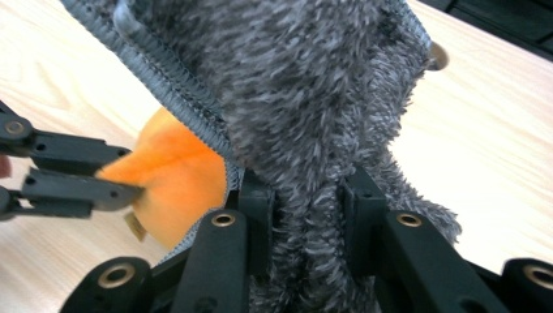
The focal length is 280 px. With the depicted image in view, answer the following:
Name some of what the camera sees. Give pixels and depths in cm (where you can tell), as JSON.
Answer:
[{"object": "ball", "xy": [176, 176]}, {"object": "grey fuzzy knitted cover", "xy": [307, 85], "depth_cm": 7.5}]

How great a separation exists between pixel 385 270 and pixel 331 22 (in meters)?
0.07

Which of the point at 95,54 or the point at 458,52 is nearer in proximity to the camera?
the point at 95,54

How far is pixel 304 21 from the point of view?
71 mm

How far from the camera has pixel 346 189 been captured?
0.275ft

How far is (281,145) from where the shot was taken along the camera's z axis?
0.261ft

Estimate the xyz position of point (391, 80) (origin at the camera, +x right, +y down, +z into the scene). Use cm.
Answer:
(3.7, -2.4, 9.0)

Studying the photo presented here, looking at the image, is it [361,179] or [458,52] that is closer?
[361,179]

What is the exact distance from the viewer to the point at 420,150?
268 mm

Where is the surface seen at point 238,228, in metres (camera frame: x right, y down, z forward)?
(-0.009, 0.018, 0.069)

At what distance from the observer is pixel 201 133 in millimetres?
84

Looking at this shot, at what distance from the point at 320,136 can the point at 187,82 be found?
4.0cm

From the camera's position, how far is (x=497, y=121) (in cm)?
29.2

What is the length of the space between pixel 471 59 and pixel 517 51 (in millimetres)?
68

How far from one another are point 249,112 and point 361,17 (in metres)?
0.04

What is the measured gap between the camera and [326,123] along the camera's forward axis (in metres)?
0.08

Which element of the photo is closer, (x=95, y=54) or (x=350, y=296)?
(x=350, y=296)

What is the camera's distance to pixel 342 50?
0.245 ft
